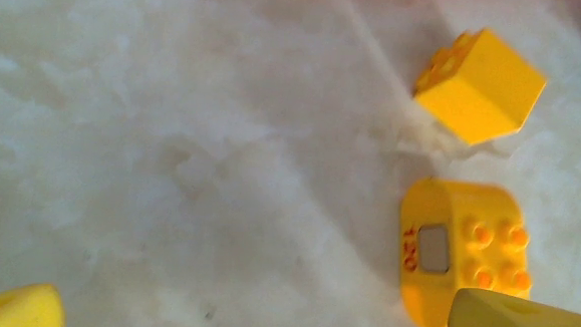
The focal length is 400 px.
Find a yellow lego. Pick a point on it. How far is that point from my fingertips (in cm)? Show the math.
Where the fingertips would meet: at (256, 306), depth ≈ 9.4 cm
Yellow lego: at (482, 89), depth ≈ 17.0 cm
Forward = object depth − fingertip depth = 17.0 − 9.4 = 7.6 cm
Right of the fingertips ≈ 9.8 cm
Down from the fingertips ≈ -6.6 cm
Distance = √(forward² + right² + down²) = √(7.6² + 9.8² + (-6.6)²) = 14.0 cm
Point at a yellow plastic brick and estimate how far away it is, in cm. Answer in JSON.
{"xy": [464, 235], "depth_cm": 14.7}
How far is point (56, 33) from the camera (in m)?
0.169
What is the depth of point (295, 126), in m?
0.183
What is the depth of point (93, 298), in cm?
15.3
